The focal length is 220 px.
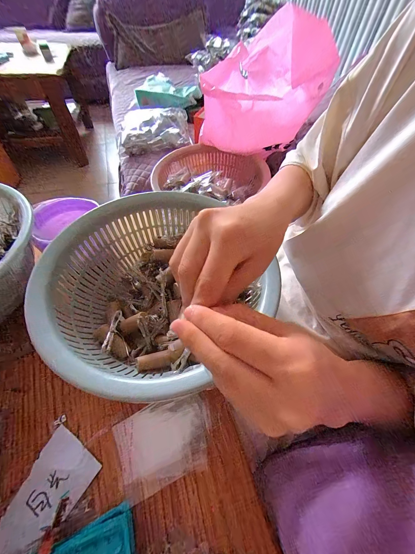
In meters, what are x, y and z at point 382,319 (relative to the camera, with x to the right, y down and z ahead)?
(0.170, 0.041, 0.212)

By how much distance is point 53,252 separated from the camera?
283 mm

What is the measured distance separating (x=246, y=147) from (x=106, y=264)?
45.0 centimetres

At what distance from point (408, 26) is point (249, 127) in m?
0.36

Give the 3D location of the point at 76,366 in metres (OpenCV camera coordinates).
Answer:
(-0.121, 0.083, 0.206)

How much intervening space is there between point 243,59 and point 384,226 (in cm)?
53.2

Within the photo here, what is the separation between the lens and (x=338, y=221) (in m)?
0.23

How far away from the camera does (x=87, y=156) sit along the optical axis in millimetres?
1616

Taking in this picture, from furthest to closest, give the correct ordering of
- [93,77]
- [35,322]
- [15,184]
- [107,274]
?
[93,77]
[15,184]
[107,274]
[35,322]

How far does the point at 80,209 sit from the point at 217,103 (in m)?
0.36

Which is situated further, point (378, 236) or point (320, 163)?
point (320, 163)

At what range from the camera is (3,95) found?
132.2cm

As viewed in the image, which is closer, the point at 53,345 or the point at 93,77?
the point at 53,345

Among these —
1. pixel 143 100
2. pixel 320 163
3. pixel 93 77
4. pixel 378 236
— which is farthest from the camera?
pixel 93 77

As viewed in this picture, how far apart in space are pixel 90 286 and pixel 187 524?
0.989 feet

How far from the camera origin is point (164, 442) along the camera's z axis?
26.3 cm

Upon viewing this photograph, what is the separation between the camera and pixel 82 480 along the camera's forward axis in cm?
23.8

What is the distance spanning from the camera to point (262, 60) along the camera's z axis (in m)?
0.51

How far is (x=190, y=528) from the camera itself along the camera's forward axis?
22.0 centimetres

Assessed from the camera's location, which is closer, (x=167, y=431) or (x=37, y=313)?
(x=37, y=313)

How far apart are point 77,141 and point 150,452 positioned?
6.538 feet

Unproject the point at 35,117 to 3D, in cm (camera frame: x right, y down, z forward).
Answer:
(-116.4, -107.5, 152.7)

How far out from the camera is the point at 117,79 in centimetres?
128.7
